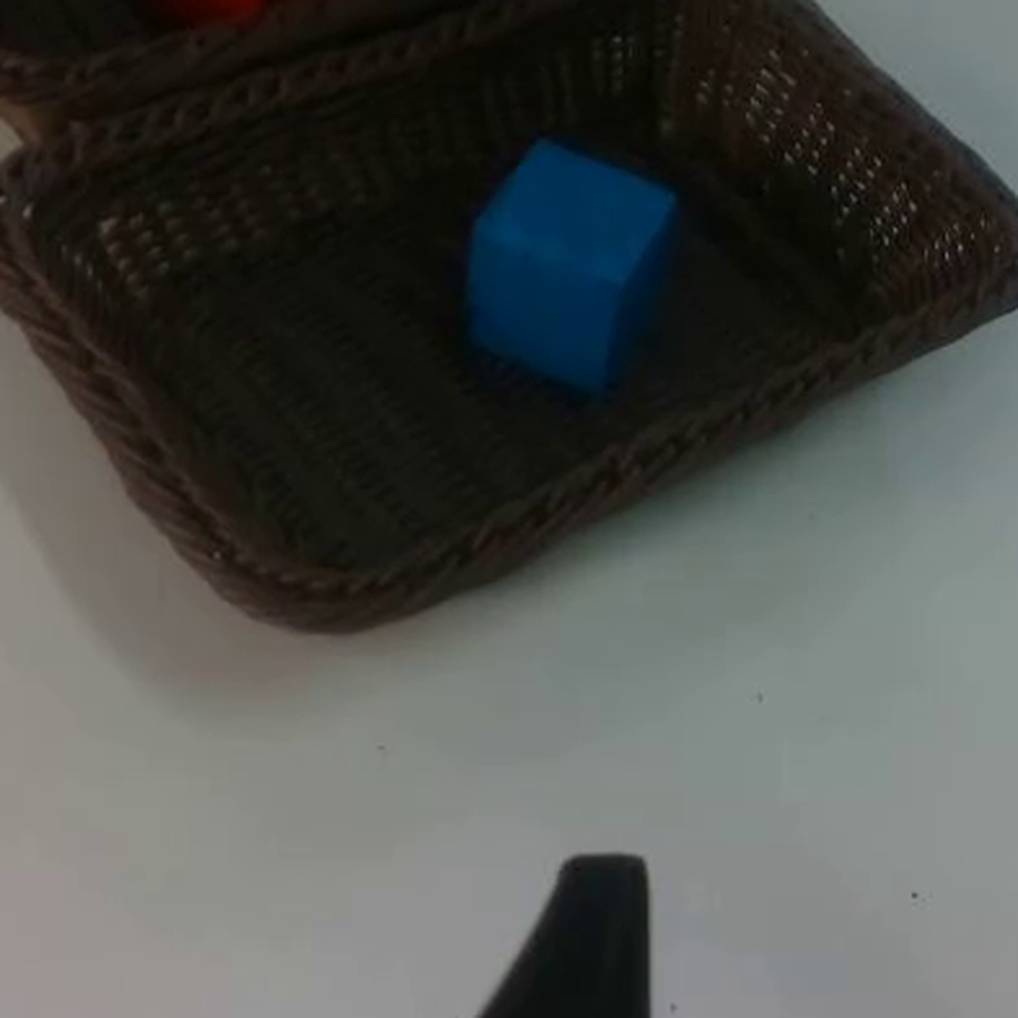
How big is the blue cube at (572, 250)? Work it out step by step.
Actual size ≈ 6.8 cm
Edges: (526, 366), (607, 164)
Size in pixels = sqrt((607 - 526)^2 + (366 - 164)^2) = 218 px
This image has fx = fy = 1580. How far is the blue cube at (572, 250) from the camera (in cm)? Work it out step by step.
Depth = focal length * actual size / size in pixels = 1580 * 6.8 / 218 = 49.3 cm
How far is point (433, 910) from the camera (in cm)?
41.5
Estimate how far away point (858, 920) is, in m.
0.432
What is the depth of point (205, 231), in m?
0.506
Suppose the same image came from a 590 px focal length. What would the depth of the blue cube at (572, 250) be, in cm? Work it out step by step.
Depth = focal length * actual size / size in pixels = 590 * 6.8 / 218 = 18.4 cm
